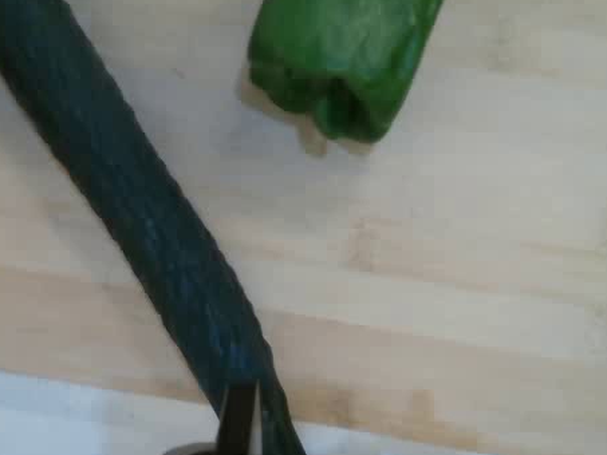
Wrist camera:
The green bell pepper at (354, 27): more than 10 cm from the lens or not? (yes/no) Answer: yes
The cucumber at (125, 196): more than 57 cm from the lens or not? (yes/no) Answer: no
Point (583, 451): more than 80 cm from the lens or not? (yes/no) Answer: no
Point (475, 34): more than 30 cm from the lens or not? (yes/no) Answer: yes
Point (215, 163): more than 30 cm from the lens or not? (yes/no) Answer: yes
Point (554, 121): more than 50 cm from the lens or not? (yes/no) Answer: no
